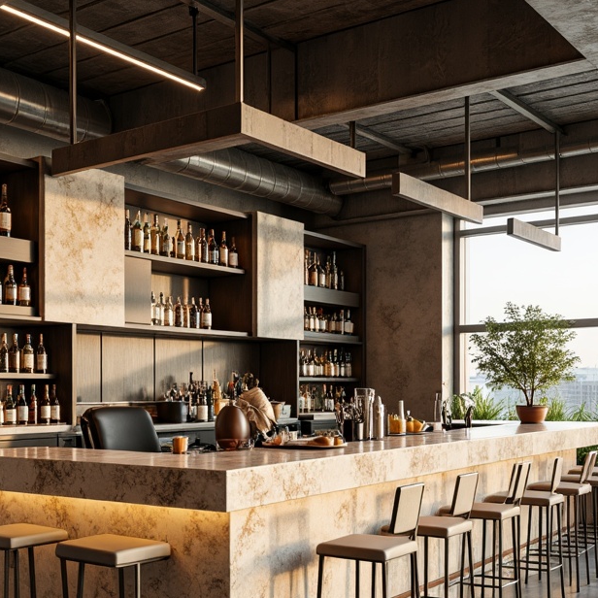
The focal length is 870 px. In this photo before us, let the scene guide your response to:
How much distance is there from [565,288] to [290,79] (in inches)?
180

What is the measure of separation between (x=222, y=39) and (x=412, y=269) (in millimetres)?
4342

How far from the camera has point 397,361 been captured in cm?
1007

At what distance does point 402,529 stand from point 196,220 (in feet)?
17.2

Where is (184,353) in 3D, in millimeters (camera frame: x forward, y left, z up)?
(8287, 1087, -525)

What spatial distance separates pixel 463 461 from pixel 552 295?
4981 millimetres

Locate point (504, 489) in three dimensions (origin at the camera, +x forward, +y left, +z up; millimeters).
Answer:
(6632, -1569, -1459)

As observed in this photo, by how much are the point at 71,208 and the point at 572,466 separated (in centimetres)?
503

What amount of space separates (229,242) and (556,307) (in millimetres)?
3696

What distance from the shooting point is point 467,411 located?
6.90 meters

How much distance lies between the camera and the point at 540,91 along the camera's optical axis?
7.61 m

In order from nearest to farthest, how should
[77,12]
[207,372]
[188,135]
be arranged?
[188,135], [77,12], [207,372]

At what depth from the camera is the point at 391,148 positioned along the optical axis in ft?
30.2

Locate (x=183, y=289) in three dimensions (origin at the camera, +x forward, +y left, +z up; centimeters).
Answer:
(844, 111, 8)

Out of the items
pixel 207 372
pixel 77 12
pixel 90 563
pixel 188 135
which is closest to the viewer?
pixel 90 563

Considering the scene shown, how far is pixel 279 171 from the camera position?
8.98 m

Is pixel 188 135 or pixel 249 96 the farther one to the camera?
pixel 249 96

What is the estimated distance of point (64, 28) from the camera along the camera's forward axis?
15.8 feet

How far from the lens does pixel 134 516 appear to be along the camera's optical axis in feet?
12.9

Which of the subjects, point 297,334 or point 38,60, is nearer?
point 38,60

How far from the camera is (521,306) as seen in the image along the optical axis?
973 centimetres

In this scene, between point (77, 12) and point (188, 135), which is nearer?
point (188, 135)

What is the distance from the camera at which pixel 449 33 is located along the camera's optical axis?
5792 mm
